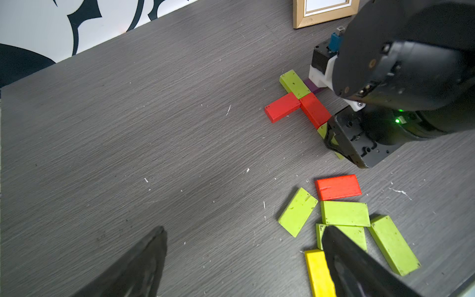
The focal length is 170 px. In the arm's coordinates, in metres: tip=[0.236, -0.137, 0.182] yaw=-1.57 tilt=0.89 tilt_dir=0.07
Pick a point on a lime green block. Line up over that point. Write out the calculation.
Lime green block: pixel (401, 259)
Where the gripper would land: (251, 227)
Error right in the image ~ 0.193 m
Error up in the image ~ -0.035 m
Image right, in the arm's axes = (cos(yaw), sin(yaw)) = (cos(-1.57), sin(-1.57)) = (0.001, -1.000)
Image up, in the arm's axes = (-sin(yaw), cos(yaw)) = (1.000, 0.001)
Move = error right * image right + error up * image up = 0.193 * (0.001, -1.000) + (-0.035) * (1.000, 0.001) = (-0.035, -0.193) m
Goal = tip + move = (0.236, -0.137) + (-0.035, -0.193) = (0.201, -0.330) m
Length of the move = sqrt((-0.035)**2 + (-0.193)**2) = 0.196 m
Already lined up (within 0.02 m)? 0.196 >= 0.02, so no
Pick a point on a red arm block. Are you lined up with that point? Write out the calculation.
Red arm block: pixel (317, 113)
Where the gripper would land: (251, 227)
Error right in the image ~ 0.120 m
Error up in the image ~ 0.167 m
Image right, in the arm's axes = (cos(yaw), sin(yaw)) = (cos(-1.57), sin(-1.57)) = (0.001, -1.000)
Image up, in the arm's axes = (-sin(yaw), cos(yaw)) = (1.000, 0.001)
Move = error right * image right + error up * image up = 0.120 * (0.001, -1.000) + 0.167 * (1.000, 0.001) = (0.167, -0.120) m
Goal = tip + move = (0.236, -0.137) + (0.167, -0.120) = (0.403, -0.257) m
Length of the move = sqrt(0.167**2 + (-0.120)**2) = 0.206 m
Lined up (within 0.02 m)? 0.206 >= 0.02, so no
